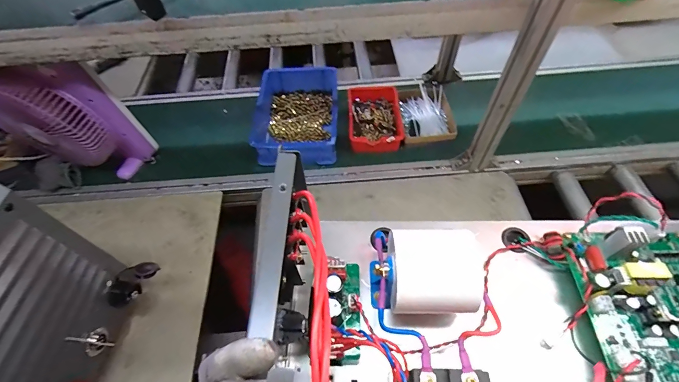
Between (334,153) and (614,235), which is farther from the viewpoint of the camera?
(334,153)

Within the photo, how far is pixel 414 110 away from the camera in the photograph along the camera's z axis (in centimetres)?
91.4

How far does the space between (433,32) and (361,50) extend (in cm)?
65.3

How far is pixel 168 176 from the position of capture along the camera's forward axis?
85.2 cm

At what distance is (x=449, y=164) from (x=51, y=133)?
2.971 ft

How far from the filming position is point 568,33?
117.0 centimetres

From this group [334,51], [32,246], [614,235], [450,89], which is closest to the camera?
[614,235]

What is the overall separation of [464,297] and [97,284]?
0.59 meters

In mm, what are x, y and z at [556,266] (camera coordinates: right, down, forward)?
(225, 79, 343)

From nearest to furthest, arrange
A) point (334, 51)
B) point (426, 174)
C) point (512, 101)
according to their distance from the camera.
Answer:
1. point (512, 101)
2. point (426, 174)
3. point (334, 51)

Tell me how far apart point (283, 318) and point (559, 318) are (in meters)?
0.27

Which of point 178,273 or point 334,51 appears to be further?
point 334,51

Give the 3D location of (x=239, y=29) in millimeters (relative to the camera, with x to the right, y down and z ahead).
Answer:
(-154, -250, 512)

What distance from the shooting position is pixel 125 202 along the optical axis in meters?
0.81

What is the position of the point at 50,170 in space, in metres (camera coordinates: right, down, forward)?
(-0.716, -0.051, 0.819)

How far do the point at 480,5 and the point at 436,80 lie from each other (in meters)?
0.51

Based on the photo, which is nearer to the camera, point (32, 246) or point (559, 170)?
point (32, 246)

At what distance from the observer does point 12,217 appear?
0.41 metres

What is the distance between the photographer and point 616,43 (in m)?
1.17

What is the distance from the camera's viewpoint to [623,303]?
0.970 feet

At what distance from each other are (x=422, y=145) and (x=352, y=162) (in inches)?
7.25

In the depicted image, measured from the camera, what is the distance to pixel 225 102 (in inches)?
39.66

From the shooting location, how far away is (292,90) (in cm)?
97.7
